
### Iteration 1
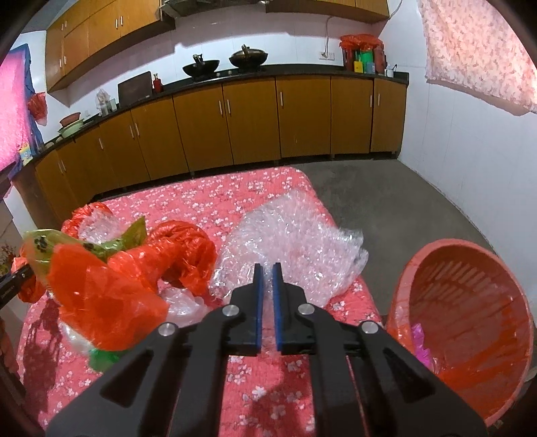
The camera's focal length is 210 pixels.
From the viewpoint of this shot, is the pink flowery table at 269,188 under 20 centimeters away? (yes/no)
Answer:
no
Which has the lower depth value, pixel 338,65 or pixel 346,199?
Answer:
pixel 346,199
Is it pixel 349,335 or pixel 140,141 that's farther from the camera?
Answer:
pixel 140,141

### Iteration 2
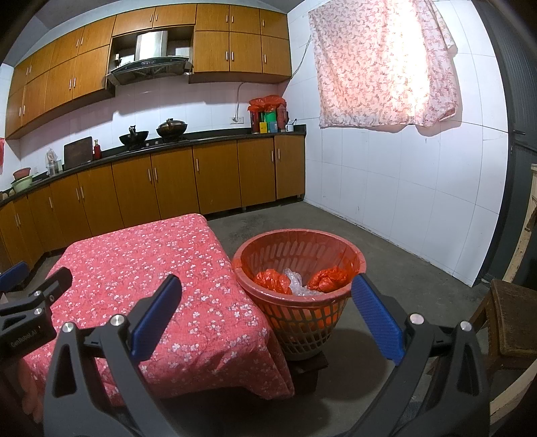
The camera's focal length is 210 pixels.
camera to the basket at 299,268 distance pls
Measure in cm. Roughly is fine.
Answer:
56 centimeters
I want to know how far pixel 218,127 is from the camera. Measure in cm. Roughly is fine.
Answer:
215 centimeters
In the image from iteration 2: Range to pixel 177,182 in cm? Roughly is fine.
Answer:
166 centimeters
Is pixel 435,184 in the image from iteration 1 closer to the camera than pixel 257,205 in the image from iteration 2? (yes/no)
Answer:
yes
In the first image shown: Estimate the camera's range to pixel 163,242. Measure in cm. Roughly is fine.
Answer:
17 centimeters
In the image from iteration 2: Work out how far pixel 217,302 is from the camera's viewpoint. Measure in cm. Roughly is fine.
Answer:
30 centimeters
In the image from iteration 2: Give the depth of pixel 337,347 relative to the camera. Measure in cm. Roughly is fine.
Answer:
63 centimeters
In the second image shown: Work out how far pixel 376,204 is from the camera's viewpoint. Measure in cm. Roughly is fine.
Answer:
142 centimeters
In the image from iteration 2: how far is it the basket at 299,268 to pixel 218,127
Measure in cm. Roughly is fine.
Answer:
209 centimeters
